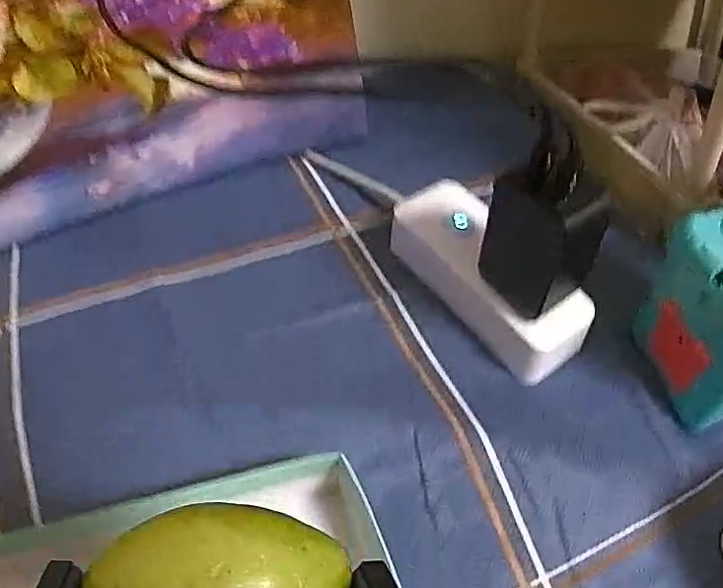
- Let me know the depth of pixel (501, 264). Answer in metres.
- 0.275m.
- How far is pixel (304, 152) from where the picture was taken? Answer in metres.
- 0.403m.
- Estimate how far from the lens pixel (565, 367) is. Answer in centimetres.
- I'd say 29.5cm.
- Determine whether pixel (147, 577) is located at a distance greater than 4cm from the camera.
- yes
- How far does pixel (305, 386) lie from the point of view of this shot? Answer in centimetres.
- About 27.8cm from the camera.
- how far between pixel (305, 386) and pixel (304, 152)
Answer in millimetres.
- Approximately 187mm.
